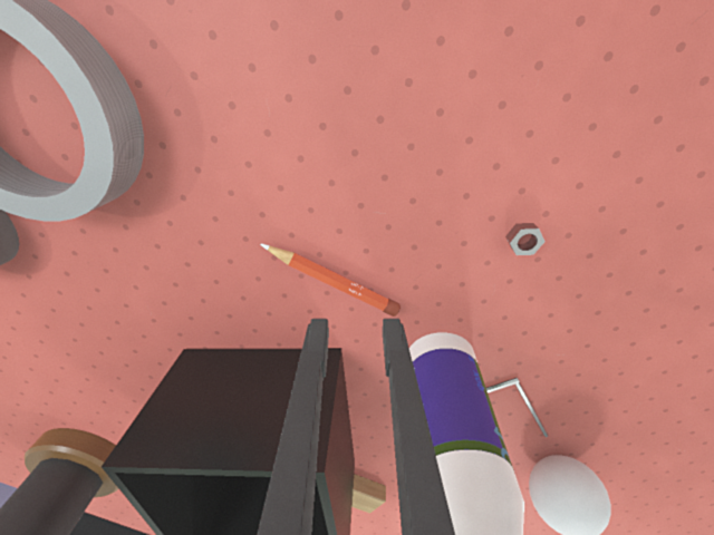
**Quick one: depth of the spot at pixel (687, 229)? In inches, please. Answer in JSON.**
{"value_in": 7.2}

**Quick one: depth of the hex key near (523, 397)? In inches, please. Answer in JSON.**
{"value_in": 10.0}

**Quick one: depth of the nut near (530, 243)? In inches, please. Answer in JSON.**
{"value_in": 7.5}

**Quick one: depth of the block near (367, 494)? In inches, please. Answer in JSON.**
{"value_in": 12.6}

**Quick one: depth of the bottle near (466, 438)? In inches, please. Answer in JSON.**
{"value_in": 6.5}

